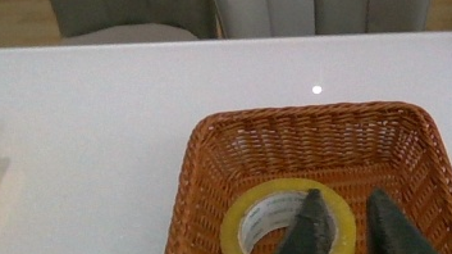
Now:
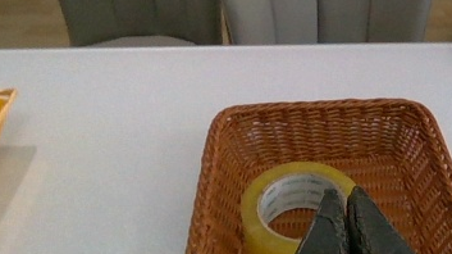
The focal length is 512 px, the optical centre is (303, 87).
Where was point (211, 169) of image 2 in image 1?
[190, 188]
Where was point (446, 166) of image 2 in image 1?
[447, 180]
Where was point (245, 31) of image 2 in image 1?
[237, 20]
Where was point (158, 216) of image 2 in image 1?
[136, 235]
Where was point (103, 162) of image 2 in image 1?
[80, 174]
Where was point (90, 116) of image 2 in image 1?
[68, 122]
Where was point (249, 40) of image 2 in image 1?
[241, 30]
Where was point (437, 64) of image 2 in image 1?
[439, 56]
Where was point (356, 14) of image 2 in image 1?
out of view
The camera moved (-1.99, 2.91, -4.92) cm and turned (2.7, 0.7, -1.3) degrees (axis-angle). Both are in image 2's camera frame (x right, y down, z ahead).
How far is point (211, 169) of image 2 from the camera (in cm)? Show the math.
Same point in image 1: (190, 188)
Lens distortion: small
Corrected for the turn = (190, 188) rotated by (-2.7, -0.7, 1.3) degrees = (180, 211)
Parallax in y = 211 − 169 = 42 px
Pixels from centre = 211 − 87 = 124 px
Depth = (focal length × move down − pixels from centre × move ahead) ÷ parallax = (512 × 2.91 − 124 × (-4.92)) ÷ 42 = (1489.92 − (-610.08)) ÷ 42 = 2100 ÷ 42 = 50.0 cm
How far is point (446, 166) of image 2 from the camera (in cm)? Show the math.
Same point in image 1: (447, 180)
Lens distortion: small
Corrected for the turn = (447, 180) rotated by (-2.7, -0.7, 1.3) degrees = (439, 208)
Parallax in y = 208 − 166 = 42 px
Pixels from centre = 208 − 87 = 121 px
Depth = (focal length × move down − pixels from centre × move ahead) ÷ parallax = (512 × 2.91 − 121 × (-4.92)) ÷ 42 = (1489.92 − (-595.32)) ÷ 42 = 2085.24 ÷ 42 = 49.6 cm
